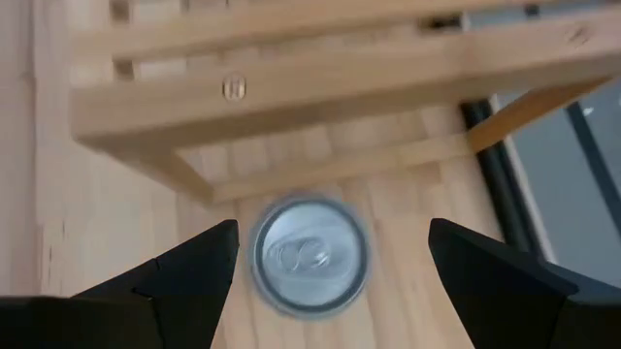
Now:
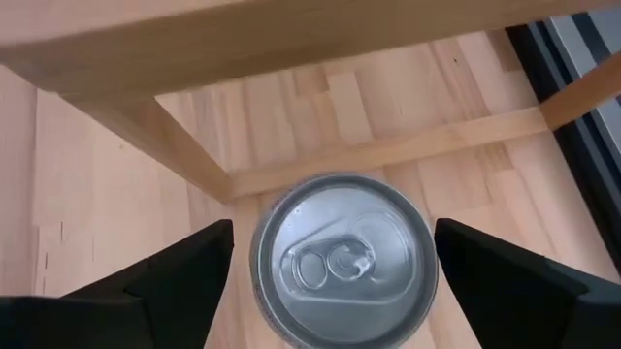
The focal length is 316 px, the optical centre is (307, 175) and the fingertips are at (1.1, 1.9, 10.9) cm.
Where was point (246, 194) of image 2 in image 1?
[226, 200]
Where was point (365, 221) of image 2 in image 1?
[325, 228]
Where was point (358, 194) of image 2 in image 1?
[321, 210]
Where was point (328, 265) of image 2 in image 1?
[299, 256]
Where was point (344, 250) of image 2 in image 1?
[310, 246]
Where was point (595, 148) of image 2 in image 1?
[503, 170]
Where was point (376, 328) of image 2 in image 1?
[330, 296]
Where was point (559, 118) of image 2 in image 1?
[479, 145]
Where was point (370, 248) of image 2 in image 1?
[327, 246]
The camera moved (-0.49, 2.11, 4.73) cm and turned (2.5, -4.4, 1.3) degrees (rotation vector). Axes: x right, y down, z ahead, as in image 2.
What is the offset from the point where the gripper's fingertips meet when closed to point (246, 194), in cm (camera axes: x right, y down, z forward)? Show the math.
Same point in image 1: (226, 200)
Lens distortion: small
With the camera's turn undone = (226, 200) rotated by (-2.5, 4.4, -1.3) degrees = (252, 215)
Parallax in y = 215 − 194 = 21 px
Pixels from centre = 215 − 175 = 40 px
Depth = (focal length × move down − pixels from centre × move ahead) / parallax = (316 × 2.11 − 40 × 4.73) / 21 = (666.76 − 189.2) / 21 = 477.56 / 21 = 22.7 cm
Right of the camera = (x − centre x) × depth / focal length = (246 − 307) × 22.7 / 316 = -4.4 cm
Down from the camera = (y − centre y) × depth / focal length = (194 − 175) × 22.7 / 316 = 1.4 cm
From the fingertips = (right, down, depth) − fingertips = (-4.4, 1.4, 22.7) − (1.1, 1.9, 10.9) = (-5.5, -0.5, 11.8) cm
Would the fingertips close on that exact spot? no
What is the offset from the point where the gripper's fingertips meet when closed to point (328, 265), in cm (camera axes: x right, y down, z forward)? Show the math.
Same point in image 1: (299, 256)
Lens distortion: small
With the camera's turn undone = (299, 256) rotated by (-2.5, 4.4, -1.3) degrees = (325, 271)
Parallax in y = 271 − 265 = 6 px, too small to triangulate
Depth ≈ 9.9 cm
Right of the camera = (x − centre x) × depth / focal length = (328 − 307) × 9.9 / 316 = 0.7 cm
Down from the camera = (y − centre y) × depth / focal length = (265 − 175) × 9.9 / 316 = 2.8 cm
From the fingertips = (right, down, depth) − fingertips = (0.7, 2.8, 9.9) − (1.1, 1.9, 10.9) = (-0.4, 0.9, -1.0) cm
Would the fingertips close on that exact spot? yes
